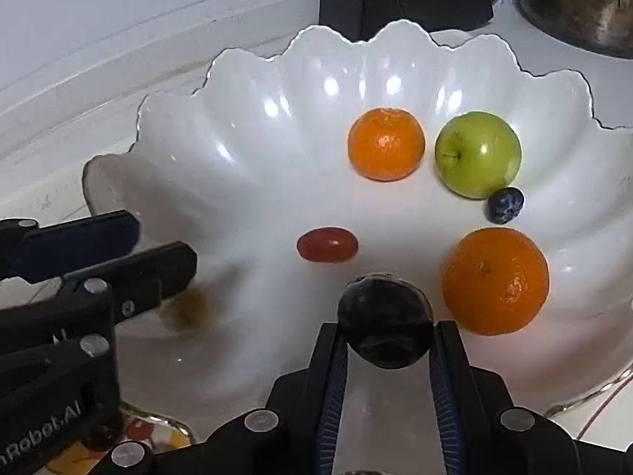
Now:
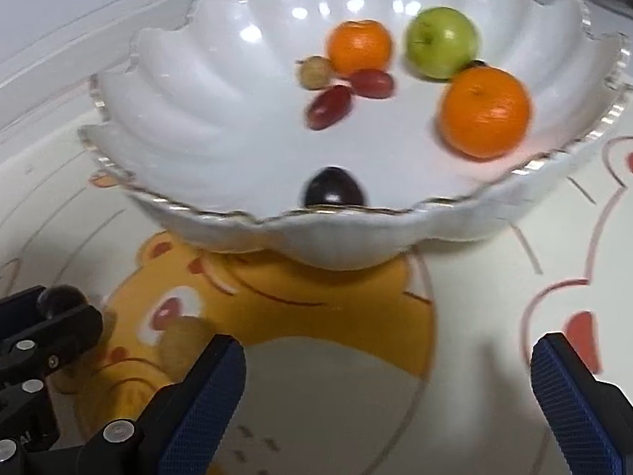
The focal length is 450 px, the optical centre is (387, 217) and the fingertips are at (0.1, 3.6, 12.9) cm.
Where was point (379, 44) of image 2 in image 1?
[406, 147]
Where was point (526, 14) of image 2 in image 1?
[578, 139]
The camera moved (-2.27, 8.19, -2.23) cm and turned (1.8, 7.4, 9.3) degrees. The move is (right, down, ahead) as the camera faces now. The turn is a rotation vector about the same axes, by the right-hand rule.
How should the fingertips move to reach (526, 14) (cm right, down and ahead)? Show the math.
Same point in image 1: (578, 139)
Lens distortion: too large to triangulate
Estimated depth: about 27.0 cm
Right of the camera: about 9.4 cm
Down from the camera: about -13.7 cm
From the fingertips = (right, down, depth) - fingertips = (9.4, -13.7, 27.0) - (0.1, 3.6, 12.9) = (9.3, -17.3, 14.1) cm
If I closed now, would that point be between the fingertips? no
